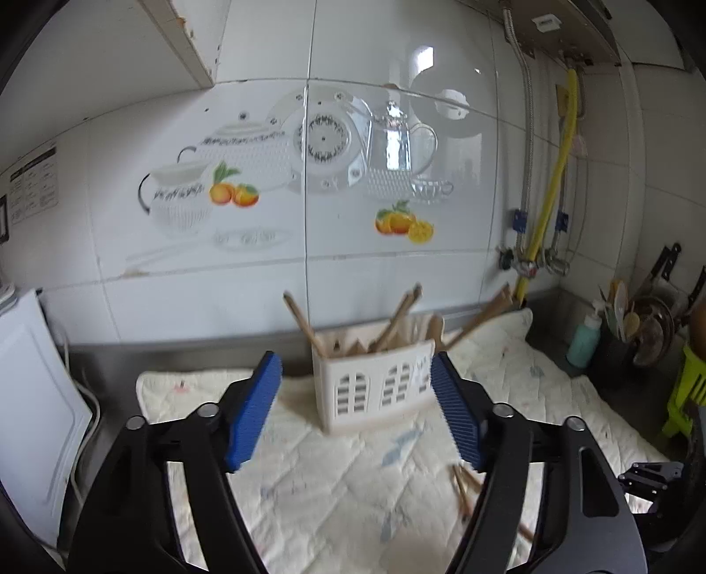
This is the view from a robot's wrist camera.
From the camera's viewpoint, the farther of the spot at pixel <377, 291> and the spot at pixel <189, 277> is the spot at pixel <377, 291>.
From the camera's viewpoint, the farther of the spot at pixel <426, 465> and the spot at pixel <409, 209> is the spot at pixel <409, 209>.
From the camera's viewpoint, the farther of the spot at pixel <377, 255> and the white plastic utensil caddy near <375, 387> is the spot at pixel <377, 255>.
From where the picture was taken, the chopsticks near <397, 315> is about 28.7 cm away.
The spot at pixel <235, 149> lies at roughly 28.4 cm from the camera.
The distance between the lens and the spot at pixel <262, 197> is 31.9 cm.
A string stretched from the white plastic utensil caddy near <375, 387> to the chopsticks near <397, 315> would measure 10.6 cm.
